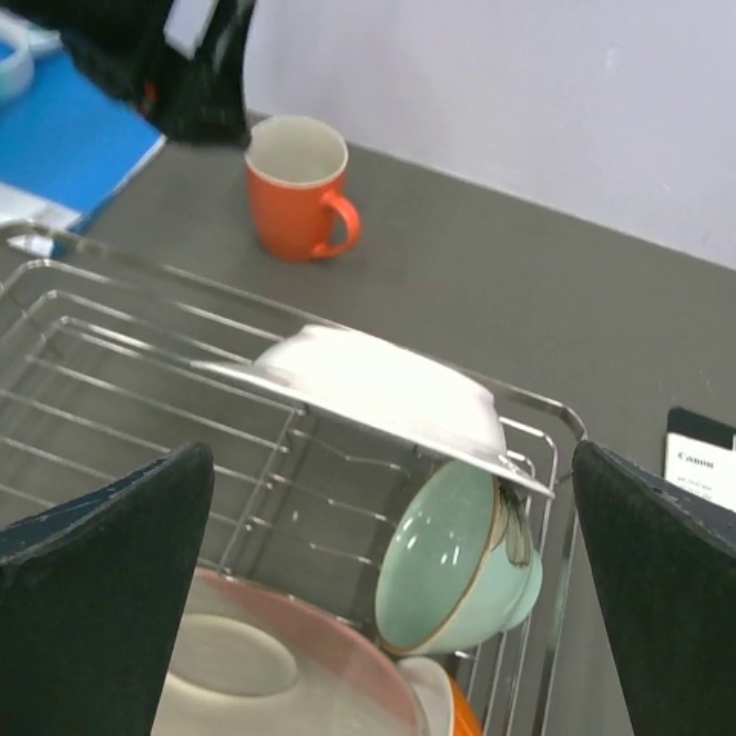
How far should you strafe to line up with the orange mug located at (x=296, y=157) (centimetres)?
left 8.9 centimetres
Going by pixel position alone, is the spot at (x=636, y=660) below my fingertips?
yes
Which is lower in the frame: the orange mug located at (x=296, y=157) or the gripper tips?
the gripper tips
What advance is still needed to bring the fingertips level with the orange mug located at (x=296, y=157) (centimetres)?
approx. 38.6 centimetres
